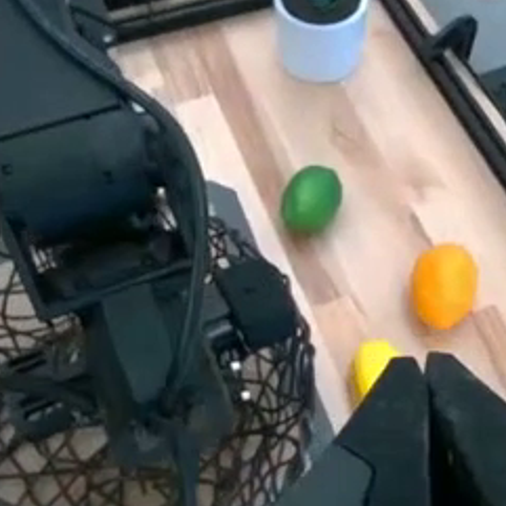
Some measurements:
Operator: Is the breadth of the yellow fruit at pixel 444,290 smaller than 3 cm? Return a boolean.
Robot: False
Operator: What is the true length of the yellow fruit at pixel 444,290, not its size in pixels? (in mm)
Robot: 74
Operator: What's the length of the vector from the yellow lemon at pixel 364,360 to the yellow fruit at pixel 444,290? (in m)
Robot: 0.088
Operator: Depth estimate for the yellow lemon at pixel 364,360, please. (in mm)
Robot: 540
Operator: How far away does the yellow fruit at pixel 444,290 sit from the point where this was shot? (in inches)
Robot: 22.1
